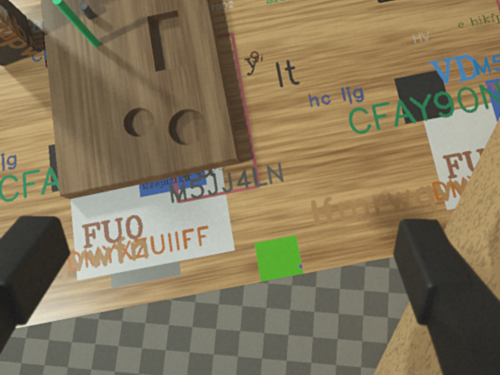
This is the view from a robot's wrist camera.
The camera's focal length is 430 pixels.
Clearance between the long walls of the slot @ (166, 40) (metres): 0.017
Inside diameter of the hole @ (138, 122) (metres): 0.016
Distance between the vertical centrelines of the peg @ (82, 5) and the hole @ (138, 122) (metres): 0.071
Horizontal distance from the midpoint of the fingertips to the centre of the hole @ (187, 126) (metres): 0.081
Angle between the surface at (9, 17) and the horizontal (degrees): 90
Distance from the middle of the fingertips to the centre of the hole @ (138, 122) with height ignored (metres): 0.100
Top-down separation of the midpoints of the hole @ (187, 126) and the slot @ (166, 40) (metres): 0.052
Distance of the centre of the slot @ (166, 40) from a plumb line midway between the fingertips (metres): 0.132
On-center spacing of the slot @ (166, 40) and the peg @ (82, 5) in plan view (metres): 0.047
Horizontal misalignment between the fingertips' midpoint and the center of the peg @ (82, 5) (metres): 0.169
